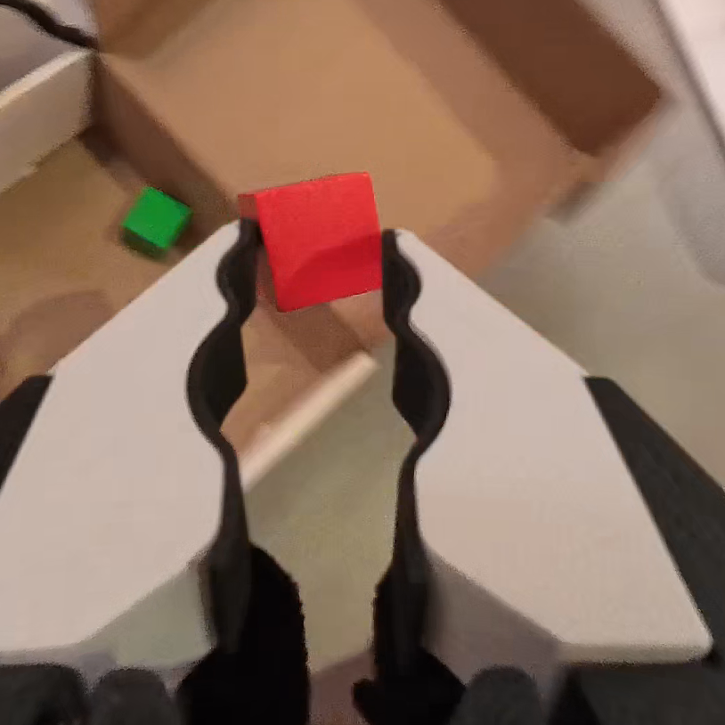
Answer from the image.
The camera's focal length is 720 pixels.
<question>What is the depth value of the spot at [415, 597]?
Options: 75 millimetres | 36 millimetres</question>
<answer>75 millimetres</answer>
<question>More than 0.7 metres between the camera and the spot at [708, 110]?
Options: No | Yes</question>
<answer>No</answer>
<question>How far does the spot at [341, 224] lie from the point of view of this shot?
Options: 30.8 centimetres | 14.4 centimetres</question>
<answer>14.4 centimetres</answer>
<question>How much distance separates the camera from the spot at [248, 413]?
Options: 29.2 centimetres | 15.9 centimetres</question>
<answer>29.2 centimetres</answer>
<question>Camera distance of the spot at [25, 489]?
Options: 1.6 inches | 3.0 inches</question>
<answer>3.0 inches</answer>
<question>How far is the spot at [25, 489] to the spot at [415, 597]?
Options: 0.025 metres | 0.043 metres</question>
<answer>0.043 metres</answer>
